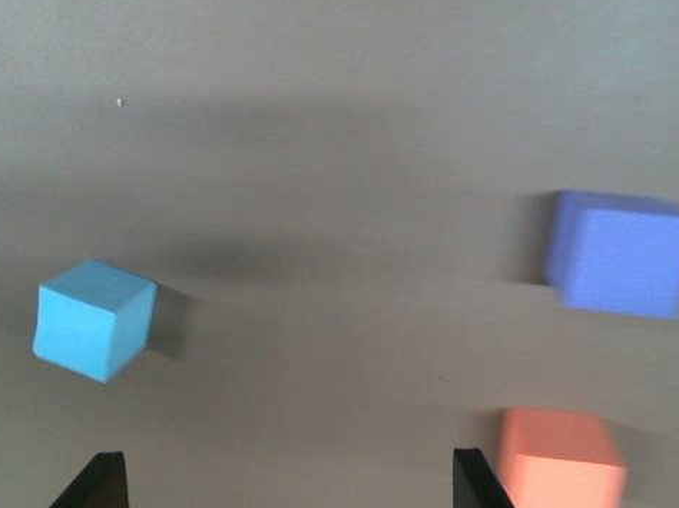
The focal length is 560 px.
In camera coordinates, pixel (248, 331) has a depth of 17 inches.
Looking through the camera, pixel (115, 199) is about 17 inches away.
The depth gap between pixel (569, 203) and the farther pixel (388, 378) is 3 inches.
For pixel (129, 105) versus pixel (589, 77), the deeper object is pixel (129, 105).
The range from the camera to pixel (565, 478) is 14 inches.
